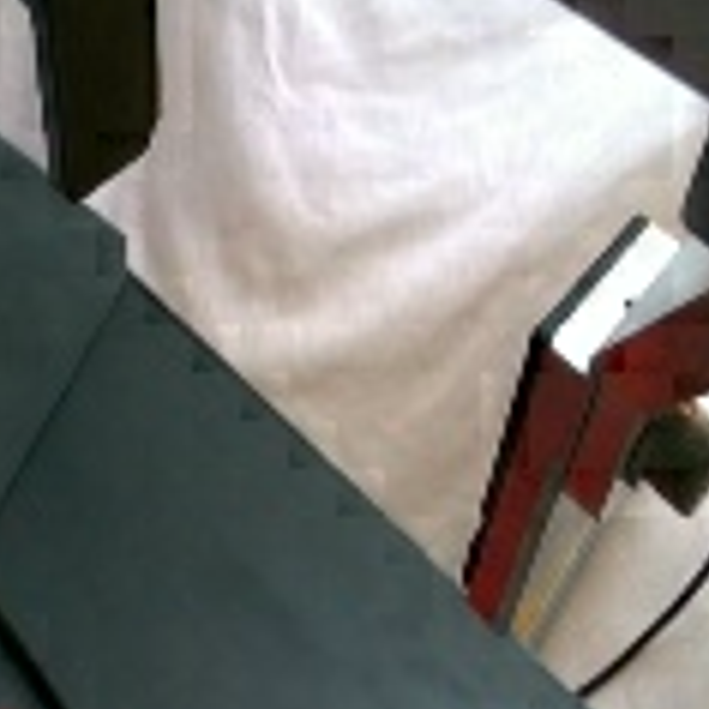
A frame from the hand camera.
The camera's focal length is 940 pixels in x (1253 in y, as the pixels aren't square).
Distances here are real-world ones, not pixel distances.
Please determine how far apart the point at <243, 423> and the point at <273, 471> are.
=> 3.5cm
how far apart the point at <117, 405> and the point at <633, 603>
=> 32.6cm
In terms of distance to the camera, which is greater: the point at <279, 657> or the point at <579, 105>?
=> The point at <579, 105>
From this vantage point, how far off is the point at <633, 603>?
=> 58.4cm
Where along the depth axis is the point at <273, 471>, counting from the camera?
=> 55.1cm
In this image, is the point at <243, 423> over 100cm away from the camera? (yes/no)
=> No
